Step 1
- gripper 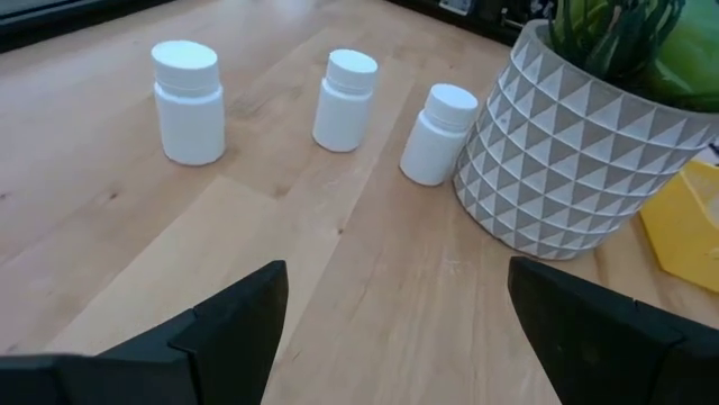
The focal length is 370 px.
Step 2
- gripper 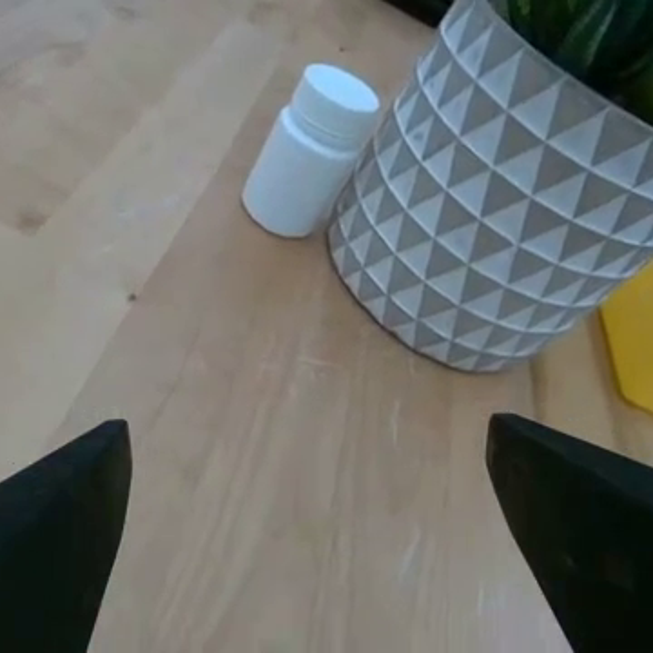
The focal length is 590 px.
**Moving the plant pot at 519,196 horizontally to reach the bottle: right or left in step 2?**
left

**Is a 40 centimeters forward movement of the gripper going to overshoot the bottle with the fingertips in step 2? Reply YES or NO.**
YES

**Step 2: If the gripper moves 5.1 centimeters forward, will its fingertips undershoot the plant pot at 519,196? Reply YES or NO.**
YES

